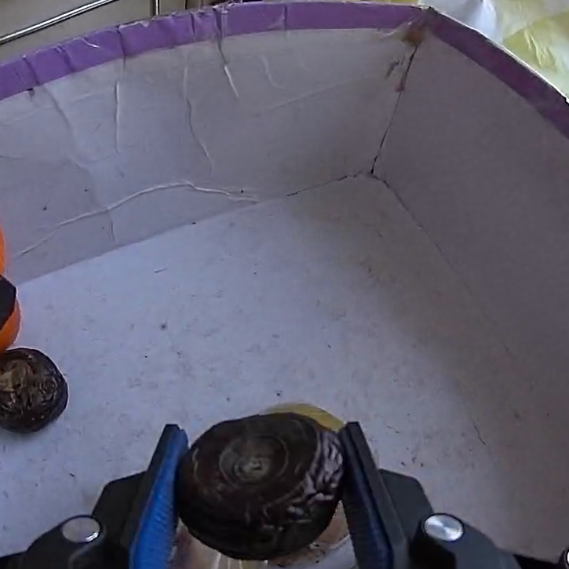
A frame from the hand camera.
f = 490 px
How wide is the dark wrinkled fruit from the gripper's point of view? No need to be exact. 4 centimeters
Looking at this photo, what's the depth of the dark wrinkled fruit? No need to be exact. 10 centimeters
